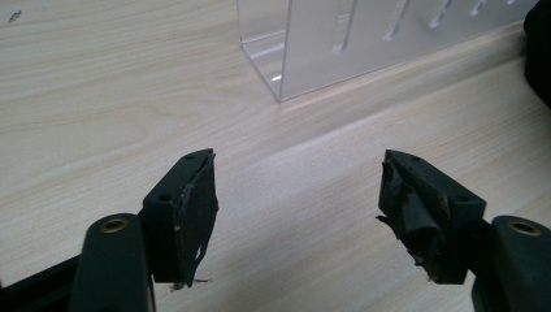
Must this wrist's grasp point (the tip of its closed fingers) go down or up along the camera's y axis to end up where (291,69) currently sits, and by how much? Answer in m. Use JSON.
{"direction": "up", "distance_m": 0.058}

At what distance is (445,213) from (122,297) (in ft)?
0.24

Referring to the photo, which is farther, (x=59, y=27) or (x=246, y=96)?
(x=59, y=27)

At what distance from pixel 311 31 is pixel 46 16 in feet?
0.72

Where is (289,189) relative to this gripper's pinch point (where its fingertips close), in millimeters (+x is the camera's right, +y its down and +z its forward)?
(-2, 11, 41)

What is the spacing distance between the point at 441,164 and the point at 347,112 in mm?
65

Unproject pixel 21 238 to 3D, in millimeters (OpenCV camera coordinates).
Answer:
(-121, 39, 133)

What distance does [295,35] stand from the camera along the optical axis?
143 mm

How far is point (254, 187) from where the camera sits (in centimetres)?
15.4

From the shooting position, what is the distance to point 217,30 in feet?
0.74

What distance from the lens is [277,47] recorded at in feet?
0.70

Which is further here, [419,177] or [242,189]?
[242,189]

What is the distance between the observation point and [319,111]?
0.609ft

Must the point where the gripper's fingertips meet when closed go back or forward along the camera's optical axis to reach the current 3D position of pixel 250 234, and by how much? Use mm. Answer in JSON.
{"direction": "forward", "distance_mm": 27}

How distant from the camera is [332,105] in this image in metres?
0.19

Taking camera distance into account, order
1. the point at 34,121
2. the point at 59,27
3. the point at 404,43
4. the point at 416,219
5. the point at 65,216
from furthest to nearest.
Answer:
1. the point at 59,27
2. the point at 404,43
3. the point at 34,121
4. the point at 65,216
5. the point at 416,219

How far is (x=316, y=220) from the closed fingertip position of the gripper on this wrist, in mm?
43

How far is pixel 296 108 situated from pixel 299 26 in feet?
0.19

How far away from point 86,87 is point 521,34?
35.0 cm

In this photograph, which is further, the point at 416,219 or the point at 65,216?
the point at 65,216

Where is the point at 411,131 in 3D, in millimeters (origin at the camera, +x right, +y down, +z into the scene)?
(87, -16, 181)

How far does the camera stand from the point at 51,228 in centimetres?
13.6

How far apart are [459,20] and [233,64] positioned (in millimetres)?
166

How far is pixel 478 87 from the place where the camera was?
207 millimetres

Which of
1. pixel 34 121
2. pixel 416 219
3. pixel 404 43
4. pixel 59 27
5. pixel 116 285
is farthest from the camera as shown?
pixel 59 27

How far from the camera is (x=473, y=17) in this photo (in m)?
0.21

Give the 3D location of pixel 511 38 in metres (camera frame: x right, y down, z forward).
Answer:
(0.203, -0.102, 0.241)
